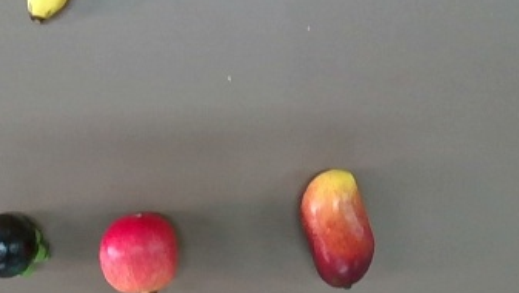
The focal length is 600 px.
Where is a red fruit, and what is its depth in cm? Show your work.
Location: (139, 245)
Edge pixels: (99, 256), (176, 256)
Size in pixels = 176 - 99 = 77 px
Real size ≈ 7.3 cm
Distance from the camera = focal length * real size / size in pixels = 600 * 7.3 / 77 = 56.9 cm
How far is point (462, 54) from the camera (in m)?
0.583
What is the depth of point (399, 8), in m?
0.571
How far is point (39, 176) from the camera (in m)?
0.603
